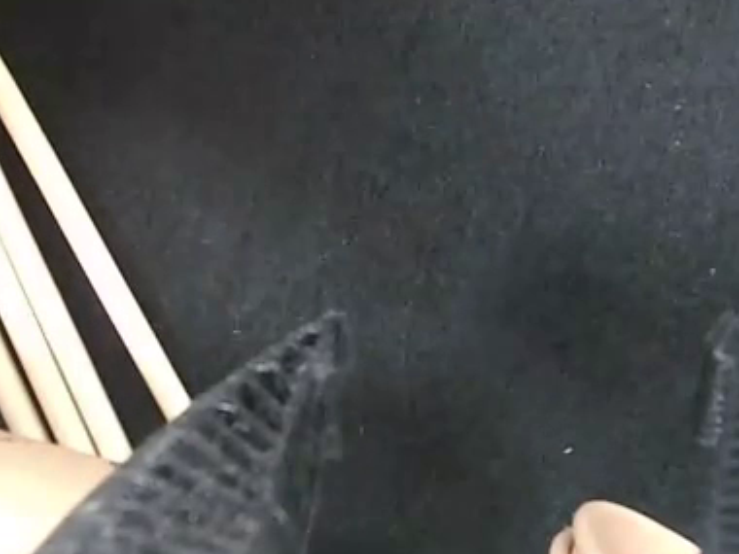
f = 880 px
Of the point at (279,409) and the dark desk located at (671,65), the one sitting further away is the dark desk located at (671,65).
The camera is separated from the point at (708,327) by 17.4 cm.
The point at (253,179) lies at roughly 17.9 cm from the camera.
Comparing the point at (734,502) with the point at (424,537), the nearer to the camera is the point at (734,502).
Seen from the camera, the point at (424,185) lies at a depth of 17.7 cm.
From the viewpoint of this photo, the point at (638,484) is 17.6 cm away.
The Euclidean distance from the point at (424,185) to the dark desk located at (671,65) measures 5.6 cm.
